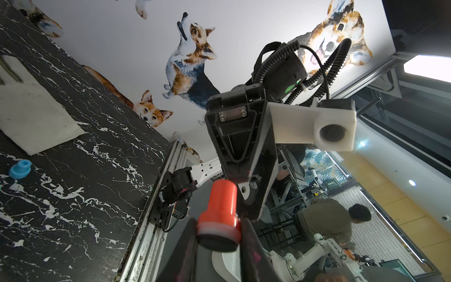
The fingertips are 394 mm off the table.
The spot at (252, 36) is 533 mm above the table.
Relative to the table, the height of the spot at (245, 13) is 550 mm.
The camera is 455 mm above the table.
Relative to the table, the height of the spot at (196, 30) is 389 mm.
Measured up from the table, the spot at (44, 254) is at 0 mm.
